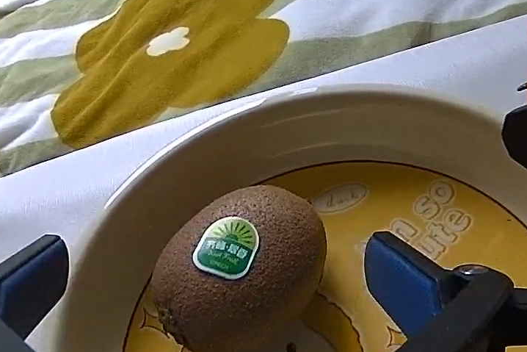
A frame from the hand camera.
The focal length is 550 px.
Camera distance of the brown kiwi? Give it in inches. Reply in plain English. The camera sees the brown kiwi at a depth of 6.0 inches.
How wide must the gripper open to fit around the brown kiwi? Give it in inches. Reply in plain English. Width-wise, the brown kiwi comes in at 2.4 inches.
